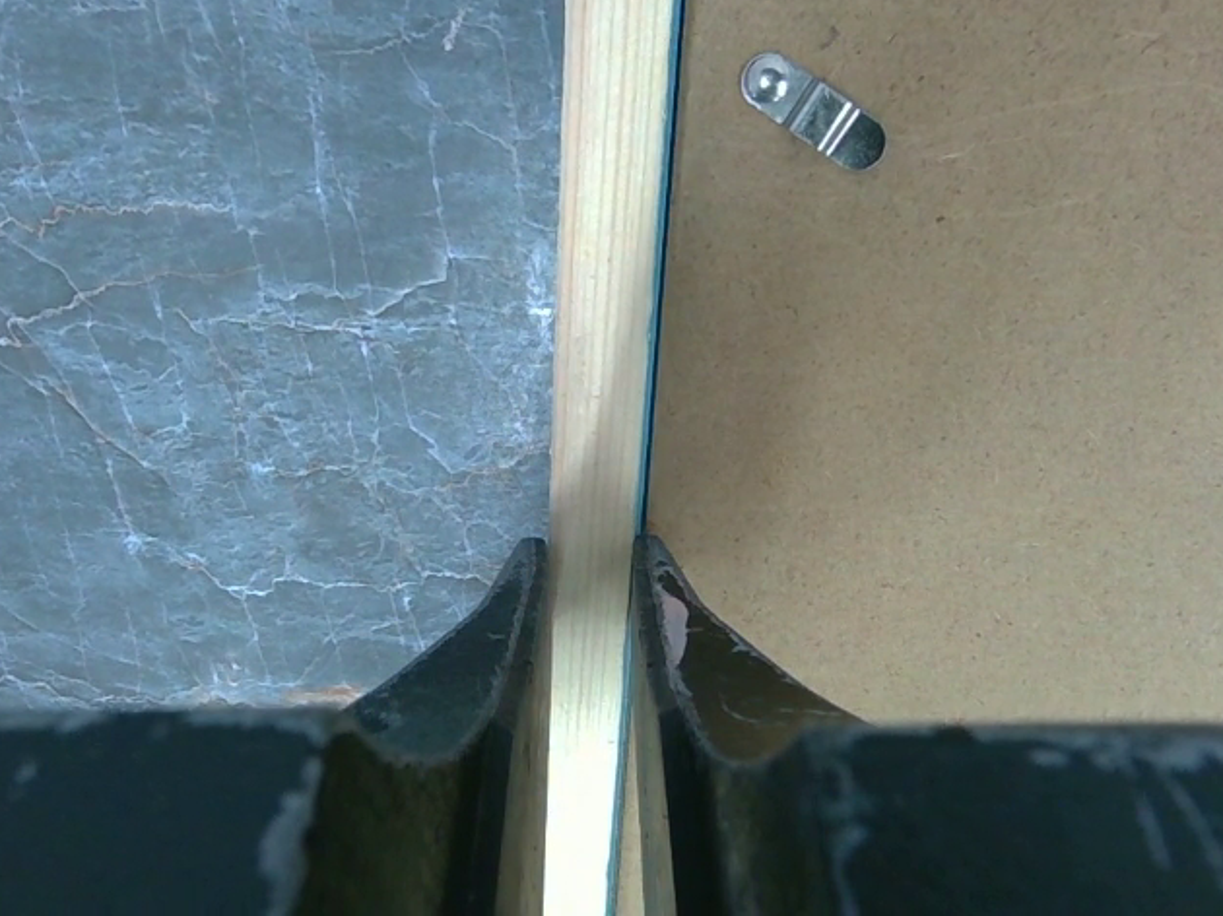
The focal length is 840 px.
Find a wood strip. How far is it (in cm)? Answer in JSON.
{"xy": [600, 222], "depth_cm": 13.4}
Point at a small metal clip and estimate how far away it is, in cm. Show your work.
Position in the image: (794, 99)
Edge pixels: (746, 66), (880, 155)
Size in the image = √((880 - 746)² + (155 - 66)²) = 161 px
Physical size ≈ 2.5 cm
Depth = focal length · physical size / size in the image = 840 · 2.5 / 161 = 13.0 cm
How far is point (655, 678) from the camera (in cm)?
8.7
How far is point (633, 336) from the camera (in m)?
0.140
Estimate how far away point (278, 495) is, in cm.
17.2
